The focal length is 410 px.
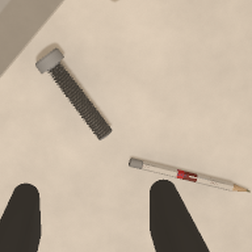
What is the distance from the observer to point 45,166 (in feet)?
1.553

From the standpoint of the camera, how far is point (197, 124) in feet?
1.565

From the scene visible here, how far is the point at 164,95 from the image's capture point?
46.5 cm

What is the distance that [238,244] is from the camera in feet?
1.710

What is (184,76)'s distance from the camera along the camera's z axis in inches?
18.16

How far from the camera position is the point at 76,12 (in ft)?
1.415

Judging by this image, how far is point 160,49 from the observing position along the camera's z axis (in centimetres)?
45.1
